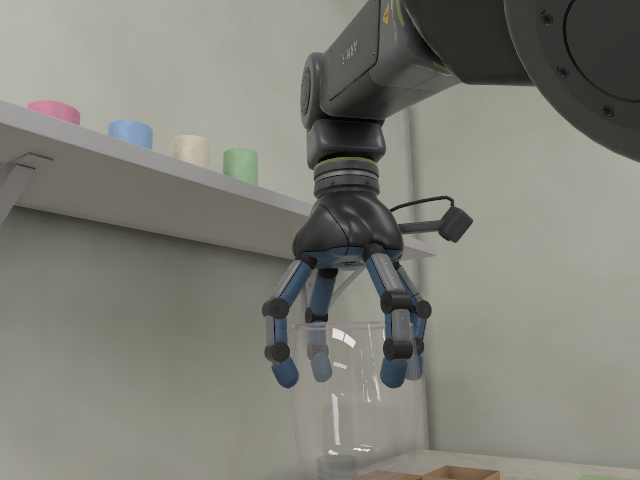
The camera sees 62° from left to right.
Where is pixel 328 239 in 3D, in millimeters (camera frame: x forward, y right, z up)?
(434, 7, 0)

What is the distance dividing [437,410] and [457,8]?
1.380 metres

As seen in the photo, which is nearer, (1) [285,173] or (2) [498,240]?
(1) [285,173]

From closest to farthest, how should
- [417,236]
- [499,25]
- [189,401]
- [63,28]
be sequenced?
[499,25] → [63,28] → [189,401] → [417,236]

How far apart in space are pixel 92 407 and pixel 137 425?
0.078m

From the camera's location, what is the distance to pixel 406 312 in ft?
1.304

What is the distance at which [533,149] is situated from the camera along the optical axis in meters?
1.412

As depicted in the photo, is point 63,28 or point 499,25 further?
point 63,28

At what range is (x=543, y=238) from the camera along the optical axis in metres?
1.362

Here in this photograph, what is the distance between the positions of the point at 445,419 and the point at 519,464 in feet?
0.920

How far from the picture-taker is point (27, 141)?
0.478 m

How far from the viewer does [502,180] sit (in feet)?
4.756

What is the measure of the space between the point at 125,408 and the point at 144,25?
0.605 metres

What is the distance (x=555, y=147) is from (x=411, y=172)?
0.409 meters

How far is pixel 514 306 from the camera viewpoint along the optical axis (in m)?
1.379

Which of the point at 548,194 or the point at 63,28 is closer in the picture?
the point at 63,28

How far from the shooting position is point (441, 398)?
145.8cm

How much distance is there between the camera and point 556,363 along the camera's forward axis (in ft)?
4.260

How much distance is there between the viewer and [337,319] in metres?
1.201

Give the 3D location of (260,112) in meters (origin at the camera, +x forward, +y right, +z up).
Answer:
(1.090, -0.121, 0.259)

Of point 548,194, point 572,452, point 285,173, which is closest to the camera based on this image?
point 285,173

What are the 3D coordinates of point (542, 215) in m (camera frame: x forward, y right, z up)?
(1.372, 0.569, 0.063)

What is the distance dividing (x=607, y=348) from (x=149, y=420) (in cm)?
102.0
